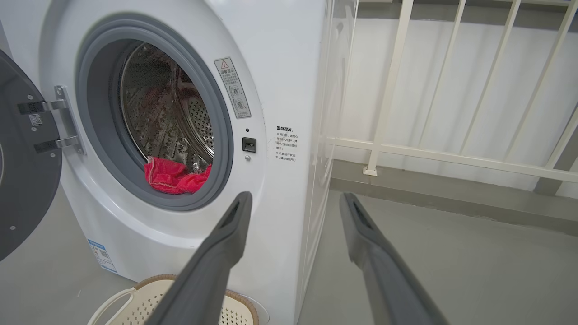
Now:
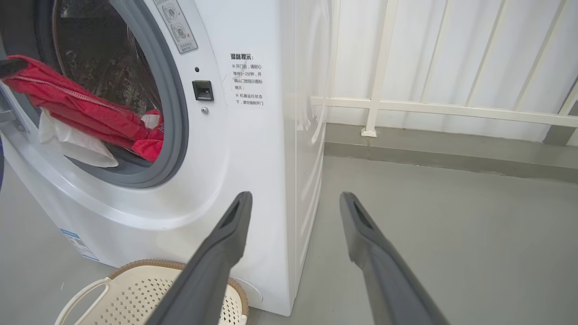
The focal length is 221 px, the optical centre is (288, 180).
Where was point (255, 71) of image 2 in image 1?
[293, 139]
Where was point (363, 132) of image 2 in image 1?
[365, 171]
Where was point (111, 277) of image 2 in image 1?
[136, 287]
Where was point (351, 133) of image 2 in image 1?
[354, 171]
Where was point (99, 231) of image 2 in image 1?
[128, 245]
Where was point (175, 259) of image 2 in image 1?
hidden
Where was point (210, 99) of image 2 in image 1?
[253, 151]
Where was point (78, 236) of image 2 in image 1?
[105, 248]
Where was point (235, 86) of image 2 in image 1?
[277, 147]
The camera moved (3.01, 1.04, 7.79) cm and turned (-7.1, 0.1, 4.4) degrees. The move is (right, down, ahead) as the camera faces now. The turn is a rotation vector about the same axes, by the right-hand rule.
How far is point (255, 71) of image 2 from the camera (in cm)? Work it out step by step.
Match in image 1: (293, 139)
Lens distortion: small
With the camera's turn undone = (293, 139) rotated by (7.1, -0.1, -4.4) degrees = (288, 110)
Shift in y = 110 - 71 = 39 px
Pixels from centre = 110 - 180 = -70 px
Depth = (focal length * move down - pixels from centre * move ahead) / shift = (221 * 1.04 - (-70) * 7.79) / 39 = (229.84 - (-545.3)) / 39 = 775.14 / 39 = 19.9 cm
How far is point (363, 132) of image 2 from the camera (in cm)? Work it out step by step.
Match in image 1: (365, 171)
Lens distortion: small
With the camera's turn undone = (365, 171) rotated by (7.1, -0.1, -4.4) degrees = (364, 137)
Shift in y = 137 - 132 = 5 px, too small to triangulate
Depth by eye ~ 112.2 cm
